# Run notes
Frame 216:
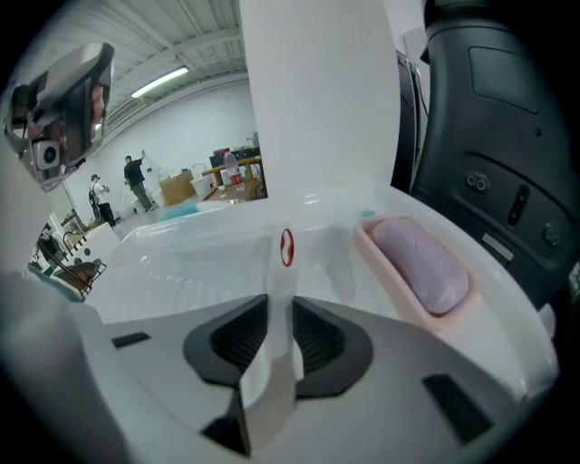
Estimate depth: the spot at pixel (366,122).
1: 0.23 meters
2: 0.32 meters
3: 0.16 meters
3
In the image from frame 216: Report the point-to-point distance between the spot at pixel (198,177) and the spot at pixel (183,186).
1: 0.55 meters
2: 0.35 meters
1
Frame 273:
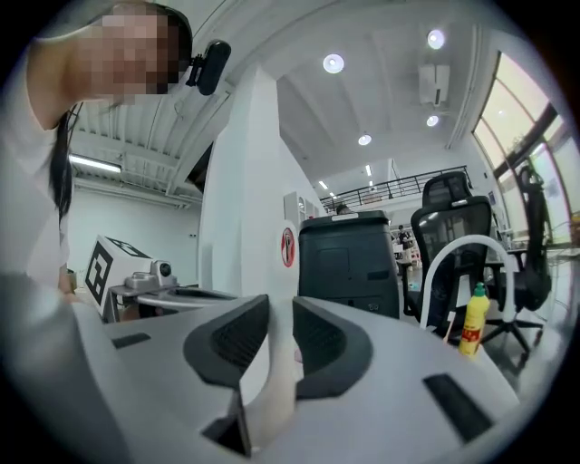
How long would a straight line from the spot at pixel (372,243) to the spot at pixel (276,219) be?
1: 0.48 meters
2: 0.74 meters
1
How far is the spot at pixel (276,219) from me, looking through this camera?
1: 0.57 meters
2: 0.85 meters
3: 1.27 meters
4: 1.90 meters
1
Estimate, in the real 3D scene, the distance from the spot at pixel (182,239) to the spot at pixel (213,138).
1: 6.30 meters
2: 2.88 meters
2
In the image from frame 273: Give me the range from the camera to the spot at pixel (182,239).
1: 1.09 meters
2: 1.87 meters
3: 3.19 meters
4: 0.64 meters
3
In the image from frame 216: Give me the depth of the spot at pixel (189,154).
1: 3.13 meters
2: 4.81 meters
1
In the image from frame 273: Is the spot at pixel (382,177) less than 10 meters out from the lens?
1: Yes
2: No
1
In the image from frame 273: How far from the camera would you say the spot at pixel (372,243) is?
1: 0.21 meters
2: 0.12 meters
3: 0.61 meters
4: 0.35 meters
3
